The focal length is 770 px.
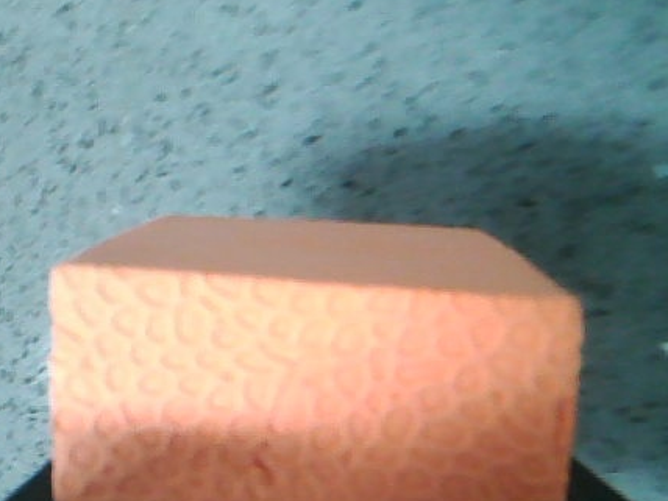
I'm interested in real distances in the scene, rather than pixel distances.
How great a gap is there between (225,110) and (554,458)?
13.0cm

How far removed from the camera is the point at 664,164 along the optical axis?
173 mm

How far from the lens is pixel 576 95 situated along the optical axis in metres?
0.176

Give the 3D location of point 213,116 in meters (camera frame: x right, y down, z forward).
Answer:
(-0.030, -0.033, 0.191)

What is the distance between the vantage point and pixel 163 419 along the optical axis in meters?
0.087

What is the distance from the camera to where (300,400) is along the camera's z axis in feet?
0.283

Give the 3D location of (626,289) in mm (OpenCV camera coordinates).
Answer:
(65, 9, 175)

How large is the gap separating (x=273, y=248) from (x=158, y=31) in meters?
0.108

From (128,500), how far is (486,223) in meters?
0.116

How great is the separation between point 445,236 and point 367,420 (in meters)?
0.054

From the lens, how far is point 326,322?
0.282 ft

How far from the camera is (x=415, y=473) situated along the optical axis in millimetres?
87

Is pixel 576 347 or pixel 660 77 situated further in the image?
pixel 660 77

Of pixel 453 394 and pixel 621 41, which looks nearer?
pixel 453 394

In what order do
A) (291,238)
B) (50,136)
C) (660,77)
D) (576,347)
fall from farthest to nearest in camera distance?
(50,136) → (660,77) → (291,238) → (576,347)

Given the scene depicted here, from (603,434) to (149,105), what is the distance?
0.134 m

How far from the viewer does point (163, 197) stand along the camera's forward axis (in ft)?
0.637

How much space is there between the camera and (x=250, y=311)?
8.6 centimetres

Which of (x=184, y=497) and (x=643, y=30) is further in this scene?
(x=643, y=30)

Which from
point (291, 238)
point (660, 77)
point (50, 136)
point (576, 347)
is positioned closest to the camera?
point (576, 347)

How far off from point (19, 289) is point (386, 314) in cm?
14.8

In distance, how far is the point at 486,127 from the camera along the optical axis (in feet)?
0.589

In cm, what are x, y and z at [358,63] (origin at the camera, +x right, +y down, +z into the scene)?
(0.6, -4.4, 18.4)
